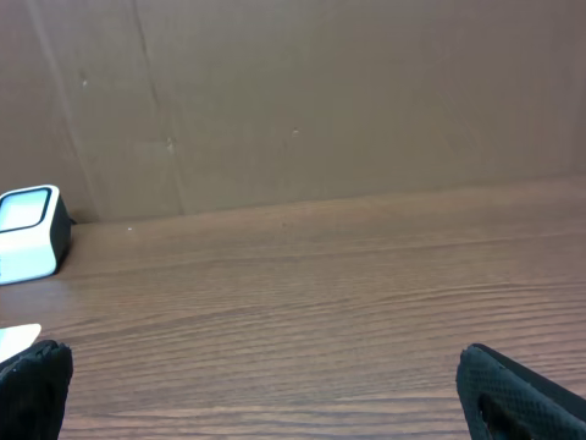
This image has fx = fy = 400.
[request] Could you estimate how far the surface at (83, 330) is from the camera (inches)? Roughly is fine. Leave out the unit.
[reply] 16
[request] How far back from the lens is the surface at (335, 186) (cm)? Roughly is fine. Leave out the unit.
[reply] 64
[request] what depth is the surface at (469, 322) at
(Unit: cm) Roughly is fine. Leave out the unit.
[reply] 36
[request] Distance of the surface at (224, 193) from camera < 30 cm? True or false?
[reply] false
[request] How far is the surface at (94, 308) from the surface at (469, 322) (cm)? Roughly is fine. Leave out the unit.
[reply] 39
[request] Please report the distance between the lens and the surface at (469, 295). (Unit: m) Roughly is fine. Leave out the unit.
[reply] 0.40
